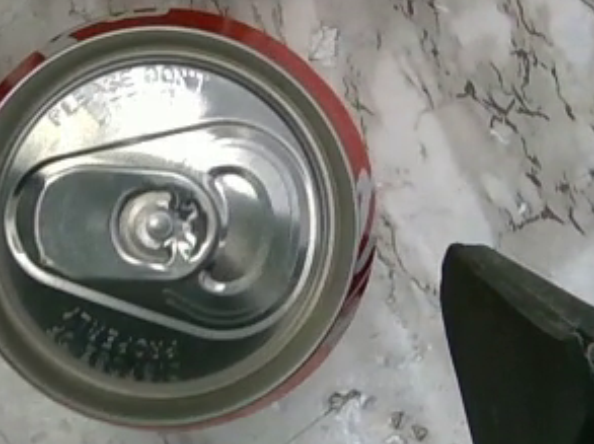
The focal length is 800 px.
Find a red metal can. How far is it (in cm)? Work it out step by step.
Location: (165, 199)
Edge pixels: (116, 19), (217, 421)
Apparent size = sqrt((217 - 116)^2 + (421 - 19)^2) = 414 px
Real size: about 5.7 cm
Distance = focal length * real size / apparent size = 800 * 5.7 / 414 = 11.0 cm
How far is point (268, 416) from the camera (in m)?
0.222
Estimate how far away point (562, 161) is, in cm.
22.7
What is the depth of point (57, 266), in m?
0.107
